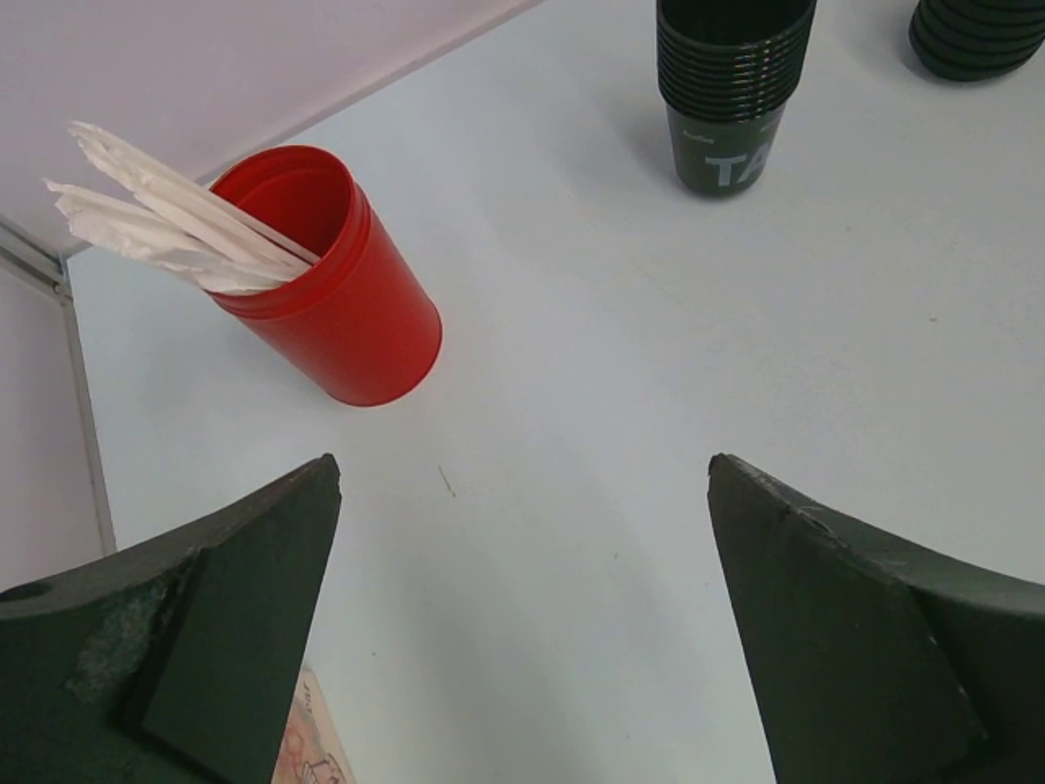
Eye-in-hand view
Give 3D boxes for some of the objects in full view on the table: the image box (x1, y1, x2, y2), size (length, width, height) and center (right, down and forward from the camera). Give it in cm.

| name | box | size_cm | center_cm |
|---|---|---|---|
| red plastic cup | [211, 145, 442, 407] | [11.3, 9.0, 15.2] | [-11.7, -7.1, 42.9] |

